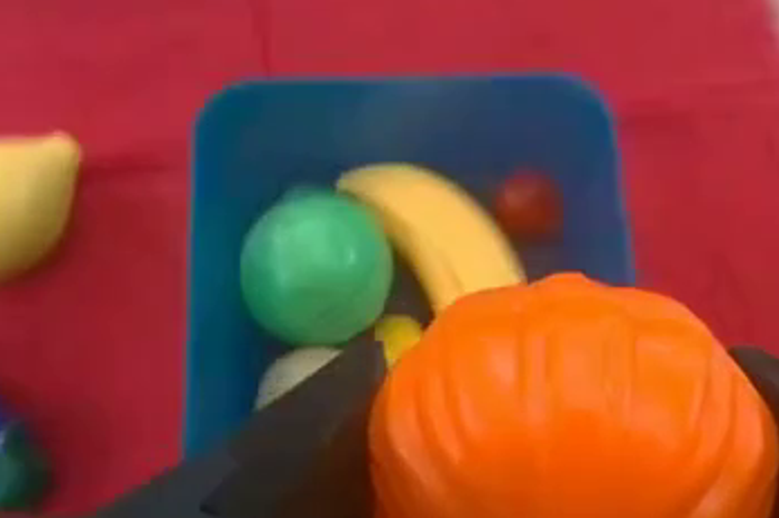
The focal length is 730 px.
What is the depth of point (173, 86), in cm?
28.3
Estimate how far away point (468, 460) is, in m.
0.082
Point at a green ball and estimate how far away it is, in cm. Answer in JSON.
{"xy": [315, 245], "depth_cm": 22.0}
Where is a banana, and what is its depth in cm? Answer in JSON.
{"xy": [443, 234], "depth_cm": 23.9}
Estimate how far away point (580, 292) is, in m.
0.095
